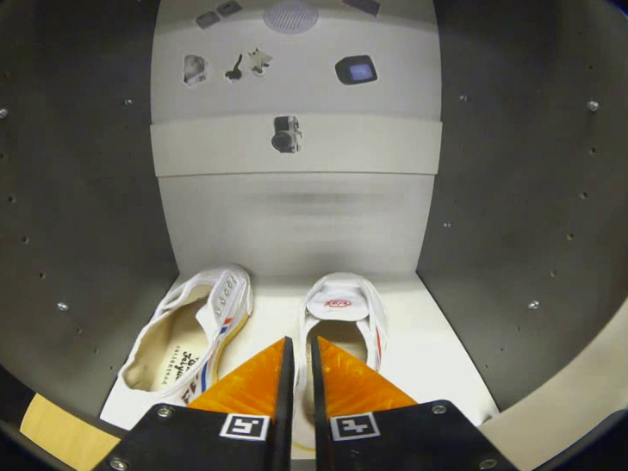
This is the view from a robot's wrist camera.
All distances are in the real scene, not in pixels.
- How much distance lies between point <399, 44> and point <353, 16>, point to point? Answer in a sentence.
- That's roughly 7 centimetres.
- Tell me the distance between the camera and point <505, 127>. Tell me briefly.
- 18 centimetres, roughly.
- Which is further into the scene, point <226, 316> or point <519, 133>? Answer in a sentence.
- I think point <226, 316>.
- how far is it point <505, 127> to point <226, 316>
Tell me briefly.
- Roughly 30 centimetres.
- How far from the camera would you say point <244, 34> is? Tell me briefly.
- Close to 23 centimetres.
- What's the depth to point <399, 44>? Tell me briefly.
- 24 centimetres from the camera.
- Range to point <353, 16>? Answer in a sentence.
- That's 23 centimetres.
